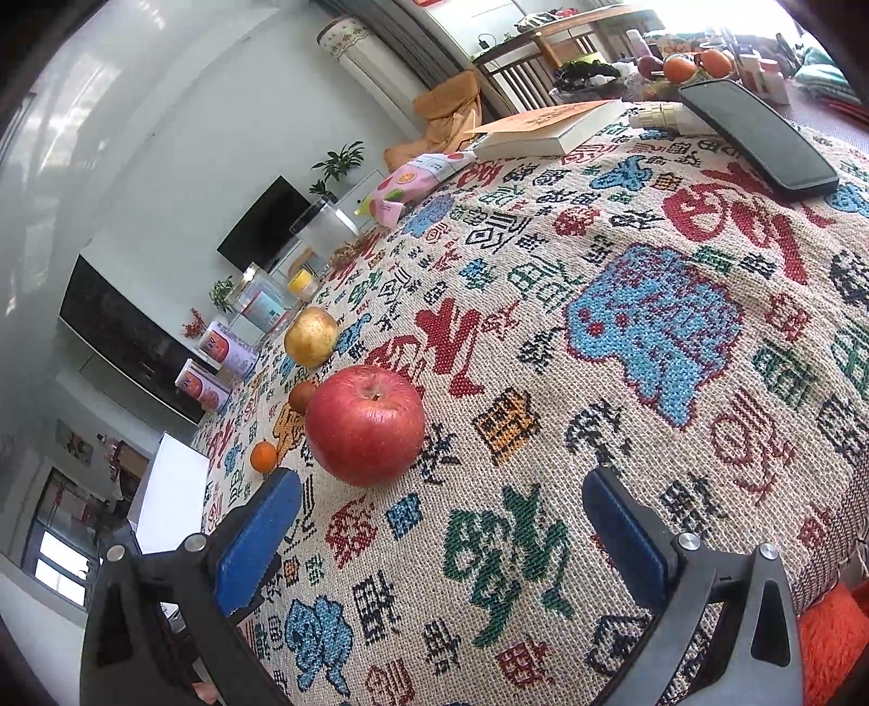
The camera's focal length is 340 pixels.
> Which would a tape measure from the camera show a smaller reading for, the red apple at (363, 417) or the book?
The red apple.
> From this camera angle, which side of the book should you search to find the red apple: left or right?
Left.
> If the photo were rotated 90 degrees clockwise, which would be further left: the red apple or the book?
The red apple.
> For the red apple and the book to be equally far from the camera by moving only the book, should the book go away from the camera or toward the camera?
Toward the camera.
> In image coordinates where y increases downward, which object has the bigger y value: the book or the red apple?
The red apple.
